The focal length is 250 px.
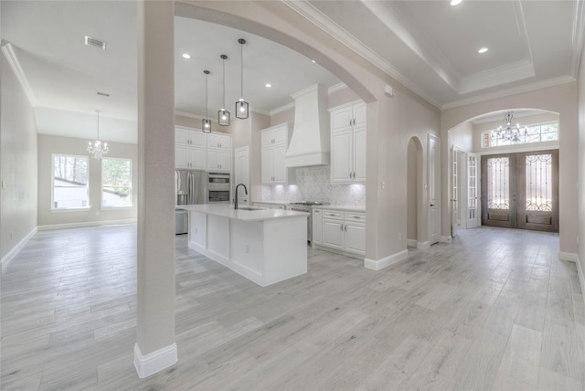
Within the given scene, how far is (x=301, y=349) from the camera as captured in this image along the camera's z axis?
6.37ft

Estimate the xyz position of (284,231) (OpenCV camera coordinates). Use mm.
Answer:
(-104, 483, 3361)

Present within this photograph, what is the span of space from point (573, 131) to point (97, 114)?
1023cm

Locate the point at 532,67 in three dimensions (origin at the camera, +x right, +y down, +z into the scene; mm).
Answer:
(3862, -2067, 4047)

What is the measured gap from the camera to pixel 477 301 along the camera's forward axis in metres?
2.74

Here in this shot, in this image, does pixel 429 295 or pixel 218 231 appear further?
pixel 218 231

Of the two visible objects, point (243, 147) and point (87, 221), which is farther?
point (87, 221)

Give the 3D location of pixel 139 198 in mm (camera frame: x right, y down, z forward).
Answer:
(-1082, 23, 1776)

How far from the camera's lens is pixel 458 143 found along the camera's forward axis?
7305 millimetres

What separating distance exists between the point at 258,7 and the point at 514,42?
3817 mm

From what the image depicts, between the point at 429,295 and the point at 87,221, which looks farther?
the point at 87,221

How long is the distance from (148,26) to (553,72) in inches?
227

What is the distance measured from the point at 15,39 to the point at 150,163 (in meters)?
3.94

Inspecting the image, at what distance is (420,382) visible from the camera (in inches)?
63.8

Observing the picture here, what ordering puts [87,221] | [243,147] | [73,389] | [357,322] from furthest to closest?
[87,221] > [243,147] > [357,322] > [73,389]

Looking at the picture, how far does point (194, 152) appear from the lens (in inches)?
269

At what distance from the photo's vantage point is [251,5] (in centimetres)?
220

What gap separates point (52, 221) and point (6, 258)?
4540mm

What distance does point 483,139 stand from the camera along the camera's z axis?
8148 millimetres

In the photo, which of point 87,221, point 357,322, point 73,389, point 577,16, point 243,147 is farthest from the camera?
point 87,221

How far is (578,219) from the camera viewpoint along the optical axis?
13.0 ft

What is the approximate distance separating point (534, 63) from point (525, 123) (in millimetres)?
4632

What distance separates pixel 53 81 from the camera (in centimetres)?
487
